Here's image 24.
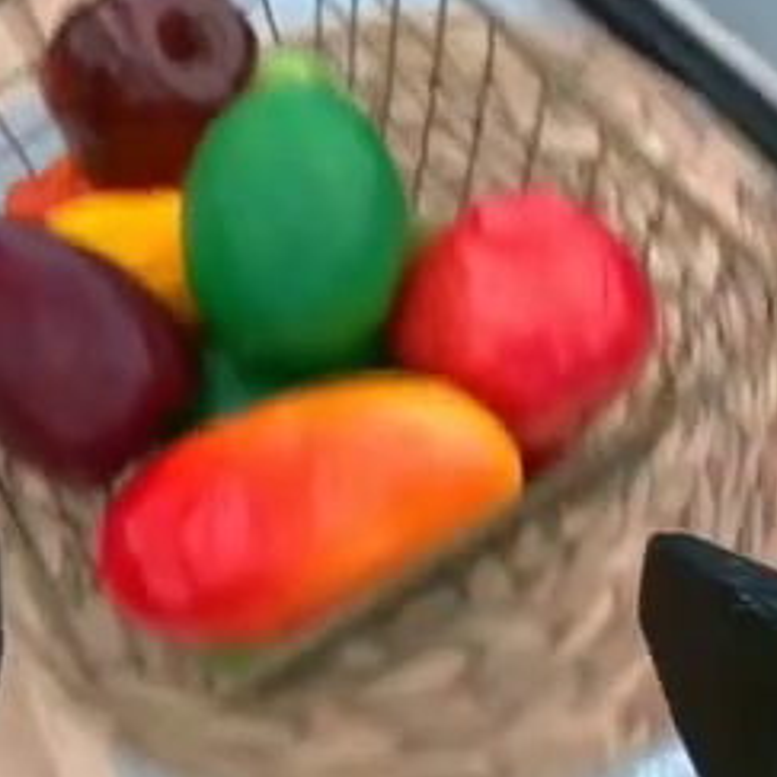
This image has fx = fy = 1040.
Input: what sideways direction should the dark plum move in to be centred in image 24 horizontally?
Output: right
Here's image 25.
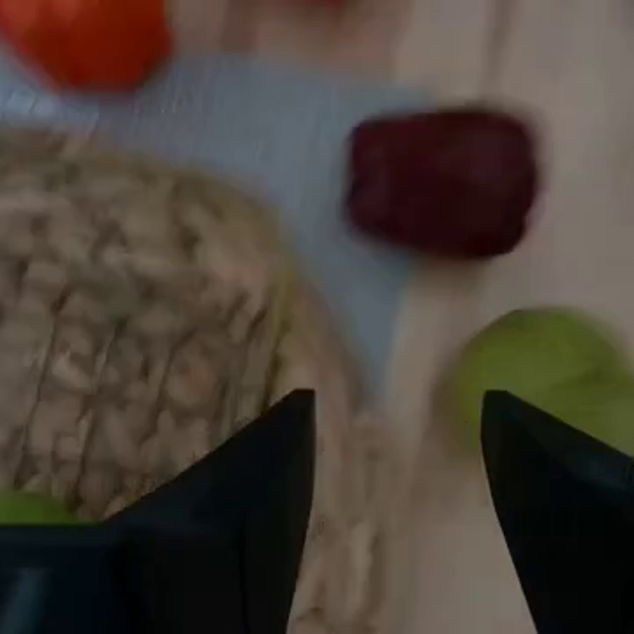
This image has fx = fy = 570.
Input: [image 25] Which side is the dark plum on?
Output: right
